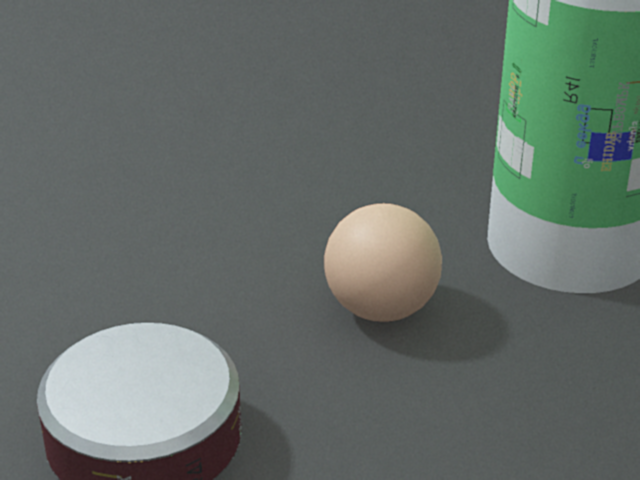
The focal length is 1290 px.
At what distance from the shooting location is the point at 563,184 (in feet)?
2.025

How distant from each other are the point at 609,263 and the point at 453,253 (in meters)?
0.082

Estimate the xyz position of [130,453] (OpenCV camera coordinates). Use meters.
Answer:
(-0.075, 0.085, 0.514)

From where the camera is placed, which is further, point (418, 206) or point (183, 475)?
point (418, 206)

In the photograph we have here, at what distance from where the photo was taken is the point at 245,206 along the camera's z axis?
71.5 cm

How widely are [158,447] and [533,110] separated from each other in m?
0.236

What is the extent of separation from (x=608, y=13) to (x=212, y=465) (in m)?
0.258

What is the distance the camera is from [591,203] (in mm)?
620

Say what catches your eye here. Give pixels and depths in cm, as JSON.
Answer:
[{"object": "can", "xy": [141, 406], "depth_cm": 53.3}]

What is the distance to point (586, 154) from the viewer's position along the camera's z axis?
60.5cm

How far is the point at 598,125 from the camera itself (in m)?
0.595

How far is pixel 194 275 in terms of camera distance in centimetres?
66.4

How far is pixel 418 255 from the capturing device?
0.601 metres

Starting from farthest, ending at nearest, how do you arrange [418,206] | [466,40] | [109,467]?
[466,40], [418,206], [109,467]

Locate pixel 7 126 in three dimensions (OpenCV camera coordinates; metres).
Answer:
(-0.189, -0.069, 0.785)

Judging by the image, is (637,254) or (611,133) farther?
(637,254)

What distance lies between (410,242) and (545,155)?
78 millimetres

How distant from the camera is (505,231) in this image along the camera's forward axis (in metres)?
0.658
